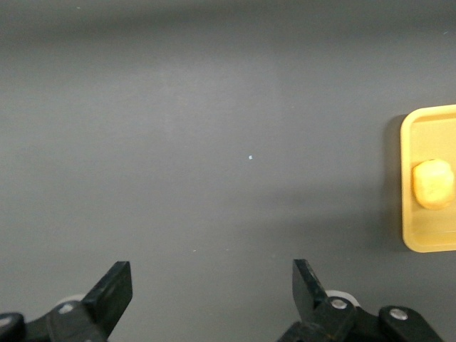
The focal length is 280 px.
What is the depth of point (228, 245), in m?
0.56
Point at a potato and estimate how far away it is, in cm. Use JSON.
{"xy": [432, 184], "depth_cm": 47.5}
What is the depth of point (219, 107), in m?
0.52
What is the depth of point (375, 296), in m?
0.56
